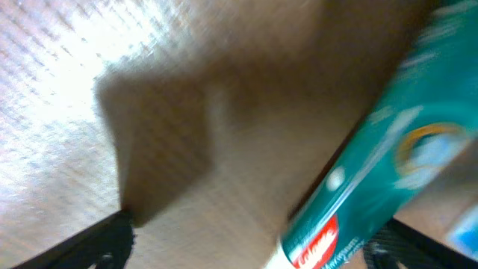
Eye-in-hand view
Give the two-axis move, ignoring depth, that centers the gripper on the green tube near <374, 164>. Right: 4.2 cm; up: 3.2 cm
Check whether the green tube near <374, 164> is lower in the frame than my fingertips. No
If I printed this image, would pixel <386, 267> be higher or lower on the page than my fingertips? Lower
